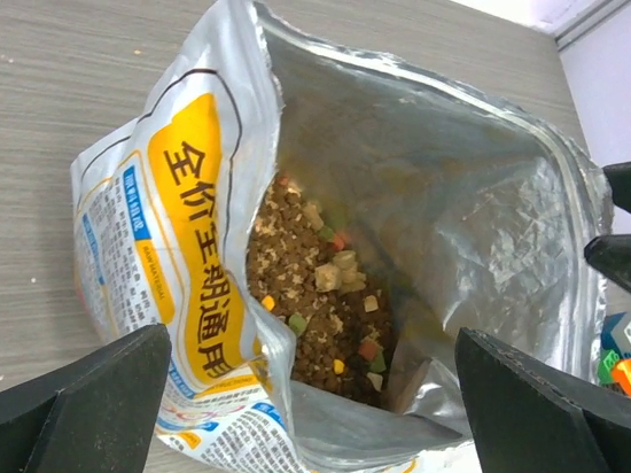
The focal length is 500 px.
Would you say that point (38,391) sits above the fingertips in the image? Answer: no
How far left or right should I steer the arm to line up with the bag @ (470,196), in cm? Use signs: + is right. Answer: 8.5
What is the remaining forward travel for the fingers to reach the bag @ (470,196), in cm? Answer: 12.1
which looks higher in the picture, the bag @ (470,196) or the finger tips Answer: the bag @ (470,196)
